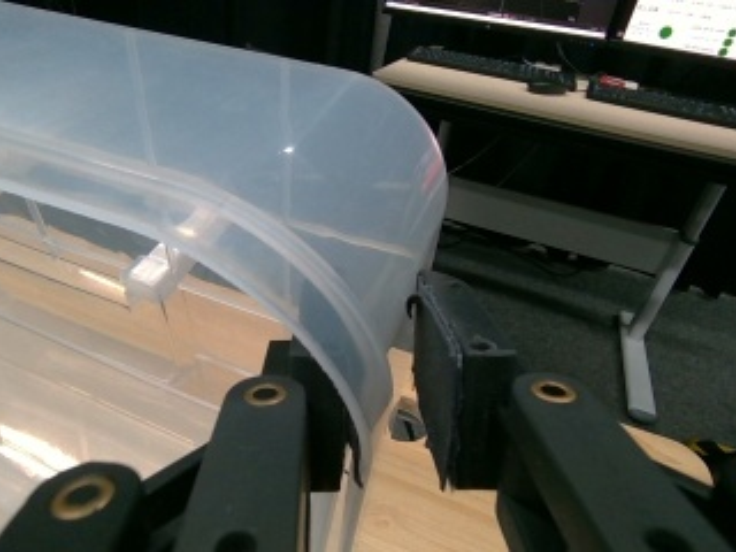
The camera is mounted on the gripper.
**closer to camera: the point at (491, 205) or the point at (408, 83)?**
the point at (408, 83)

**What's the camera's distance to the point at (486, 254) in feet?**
around 6.7ft

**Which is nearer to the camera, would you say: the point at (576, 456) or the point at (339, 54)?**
the point at (576, 456)

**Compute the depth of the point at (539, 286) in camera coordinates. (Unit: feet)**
around 6.2ft

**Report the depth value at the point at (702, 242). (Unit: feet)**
around 6.1ft

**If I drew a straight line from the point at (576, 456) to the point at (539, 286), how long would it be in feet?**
around 6.3ft

